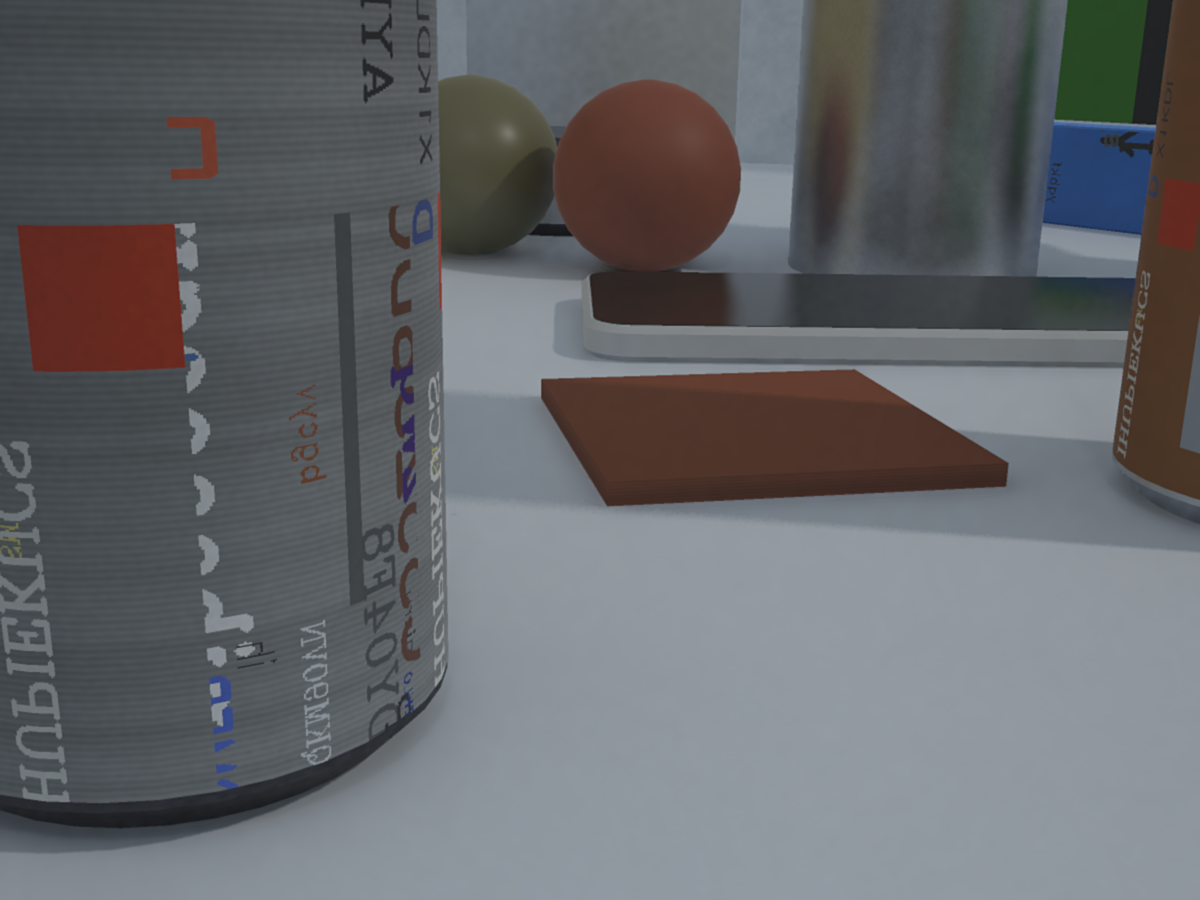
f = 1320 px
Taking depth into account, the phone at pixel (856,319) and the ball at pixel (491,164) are 15 cm apart.
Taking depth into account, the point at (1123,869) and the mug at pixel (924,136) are 29 cm apart.
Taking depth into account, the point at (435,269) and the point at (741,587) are 7 cm apart.
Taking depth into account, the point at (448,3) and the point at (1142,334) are 358 cm apart.
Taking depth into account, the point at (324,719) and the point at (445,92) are 32 cm apart.
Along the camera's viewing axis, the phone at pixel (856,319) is 29 cm out.
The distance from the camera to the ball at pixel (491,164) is 40 cm.
